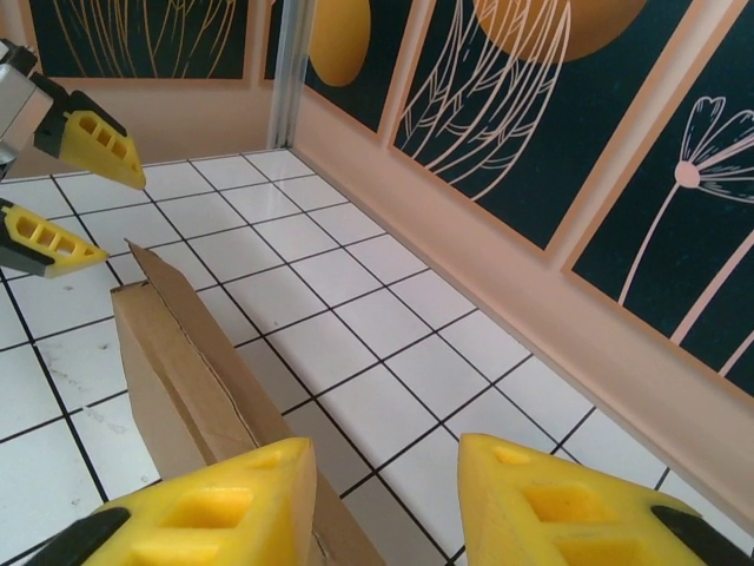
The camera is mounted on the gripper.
- Relative to my fingertips, how far to the side is the box at pixel (177,354)? Write numbers in words.
- Five inches to the left
- Still short of the box at pixel (177,354) after the jaws advance 3 inches straight ahead? Write 1 for yes and 0 for no.
- 1
